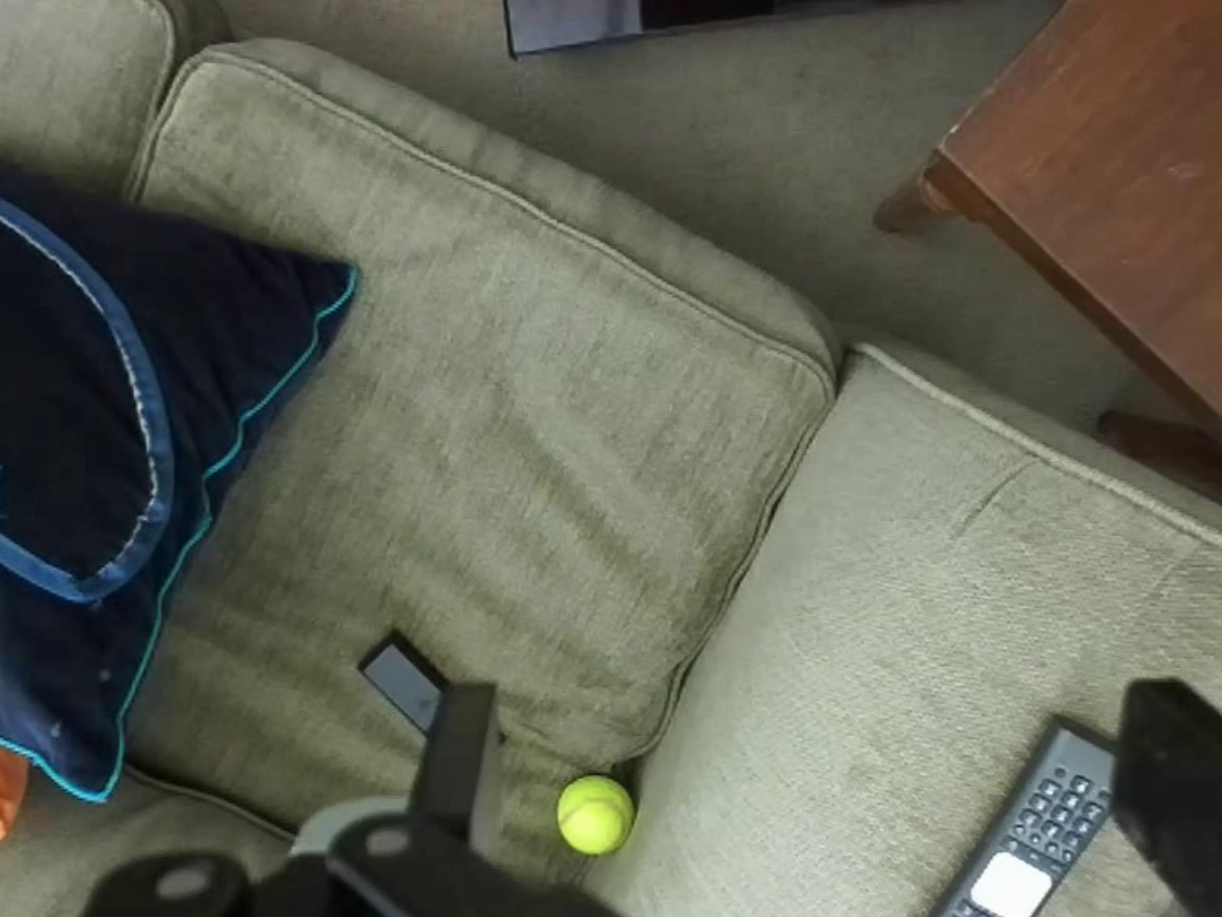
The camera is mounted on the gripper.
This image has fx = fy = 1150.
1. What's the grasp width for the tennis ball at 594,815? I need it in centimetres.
4.3
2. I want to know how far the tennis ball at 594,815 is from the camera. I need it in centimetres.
62.1
